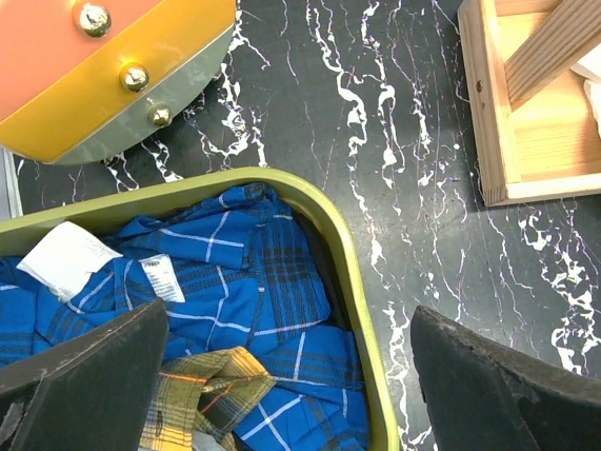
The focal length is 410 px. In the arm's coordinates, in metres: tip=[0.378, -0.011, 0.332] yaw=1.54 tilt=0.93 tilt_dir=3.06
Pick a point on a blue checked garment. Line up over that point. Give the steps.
Blue checked garment: pixel (247, 286)
Going straight down, the gripper lands at: (276, 291)
Offset right in the image ≈ -0.025 m
Offset up in the image ≈ 0.005 m
Image right, in the arm's axes = (cos(yaw), sin(yaw)) = (cos(1.54), sin(1.54)) = (0.031, 1.000)
Image up, in the arm's axes = (-sin(yaw), cos(yaw)) = (-1.000, 0.031)
Move = offset right × image right + offset up × image up = -0.025 × (0.031, 1.000) + 0.005 × (-1.000, 0.031) = (-0.006, -0.025) m
Target = tip + move = (0.378, -0.011) + (-0.006, -0.025) = (0.372, -0.036) m
Length of the move = √((-0.006)² + (-0.025)²) = 0.026 m
Lined up already (within 0.02 m)? 0.026 ≥ 0.02, so no
